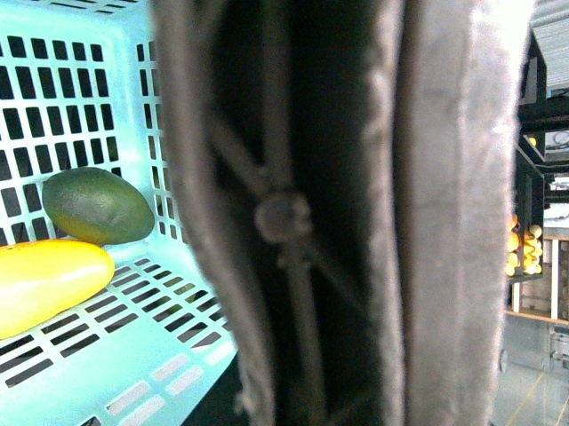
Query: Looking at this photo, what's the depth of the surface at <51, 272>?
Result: 24.9 cm
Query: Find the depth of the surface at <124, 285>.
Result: 30.4 cm
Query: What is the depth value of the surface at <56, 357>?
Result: 23.8 cm
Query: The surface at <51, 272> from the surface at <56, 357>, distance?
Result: 5.8 cm
